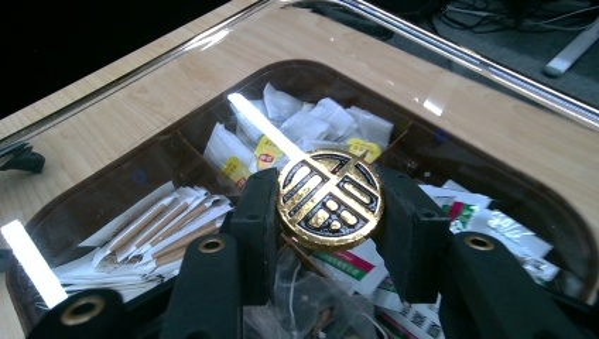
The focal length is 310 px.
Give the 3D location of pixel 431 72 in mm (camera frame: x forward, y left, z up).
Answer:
(340, -148, 108)

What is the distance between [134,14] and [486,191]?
107.4cm

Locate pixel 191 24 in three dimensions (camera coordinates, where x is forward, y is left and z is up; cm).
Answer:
(43.3, 15.2, 20.5)

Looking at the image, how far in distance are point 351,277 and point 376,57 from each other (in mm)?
281

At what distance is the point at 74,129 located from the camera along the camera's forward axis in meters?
0.323

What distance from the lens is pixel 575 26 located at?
1405 millimetres

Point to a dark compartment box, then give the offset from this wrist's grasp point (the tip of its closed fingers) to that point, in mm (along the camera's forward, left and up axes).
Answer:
(158, 147), offset (113, 112, 23)

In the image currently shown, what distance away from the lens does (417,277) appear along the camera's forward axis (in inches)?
2.91

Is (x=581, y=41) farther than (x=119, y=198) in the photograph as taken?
Yes

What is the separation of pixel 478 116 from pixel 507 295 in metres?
0.292

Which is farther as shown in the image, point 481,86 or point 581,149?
point 481,86

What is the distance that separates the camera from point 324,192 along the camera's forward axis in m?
0.091

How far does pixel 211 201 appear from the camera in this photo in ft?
0.721

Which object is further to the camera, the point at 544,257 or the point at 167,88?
the point at 167,88

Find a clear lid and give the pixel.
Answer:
(495, 72)

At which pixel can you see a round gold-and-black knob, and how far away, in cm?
(329,194), 9.0 cm

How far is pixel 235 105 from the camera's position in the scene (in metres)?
0.251

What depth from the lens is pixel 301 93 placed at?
27.9 cm

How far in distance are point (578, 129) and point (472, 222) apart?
0.634 ft

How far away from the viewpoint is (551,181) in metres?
0.253
